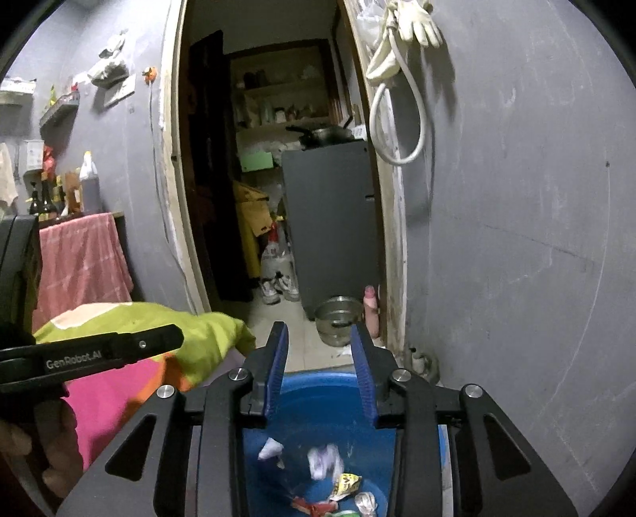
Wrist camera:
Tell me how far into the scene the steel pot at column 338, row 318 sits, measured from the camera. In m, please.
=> 1.039
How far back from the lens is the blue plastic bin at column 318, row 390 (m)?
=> 0.325
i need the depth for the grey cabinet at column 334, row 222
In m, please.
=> 1.093
